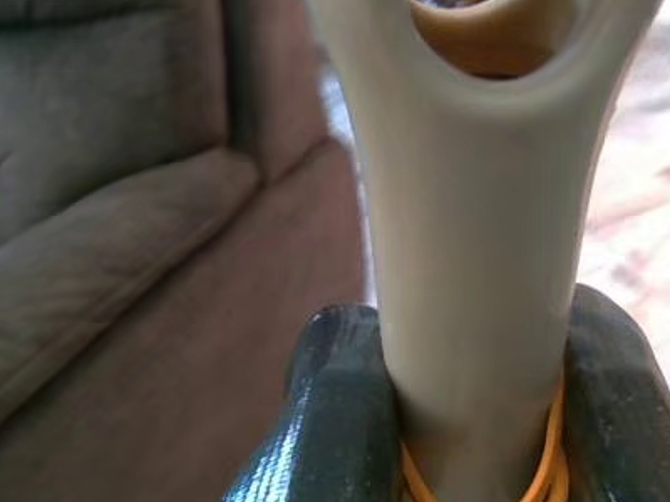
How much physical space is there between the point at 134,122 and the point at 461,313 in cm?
89.3

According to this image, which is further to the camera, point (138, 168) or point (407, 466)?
point (138, 168)

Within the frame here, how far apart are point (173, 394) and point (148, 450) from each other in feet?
0.237

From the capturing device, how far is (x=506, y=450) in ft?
0.242

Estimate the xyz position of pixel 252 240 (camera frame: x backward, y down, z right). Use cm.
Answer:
(-93.9, -1.3, -10.9)

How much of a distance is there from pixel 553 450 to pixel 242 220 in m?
0.878

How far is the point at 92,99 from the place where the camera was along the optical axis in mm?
907

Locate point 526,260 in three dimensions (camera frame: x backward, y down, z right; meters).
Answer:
(-0.062, 0.001, 0.018)

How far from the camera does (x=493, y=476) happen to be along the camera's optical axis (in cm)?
7.6

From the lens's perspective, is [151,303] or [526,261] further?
[151,303]

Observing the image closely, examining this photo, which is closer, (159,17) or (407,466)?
(407,466)

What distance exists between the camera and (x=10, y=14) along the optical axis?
95.1 centimetres

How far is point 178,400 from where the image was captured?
2.833 ft

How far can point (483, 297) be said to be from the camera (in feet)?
0.208

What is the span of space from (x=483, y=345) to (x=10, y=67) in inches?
40.71

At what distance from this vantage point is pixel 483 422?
2.81 inches

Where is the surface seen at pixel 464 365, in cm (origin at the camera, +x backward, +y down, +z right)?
(-6.8, 1.2, 1.3)

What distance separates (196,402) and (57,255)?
242mm

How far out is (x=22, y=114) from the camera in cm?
96.6

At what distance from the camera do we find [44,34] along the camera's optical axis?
3.071 ft

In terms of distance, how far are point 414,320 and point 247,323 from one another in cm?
88.5
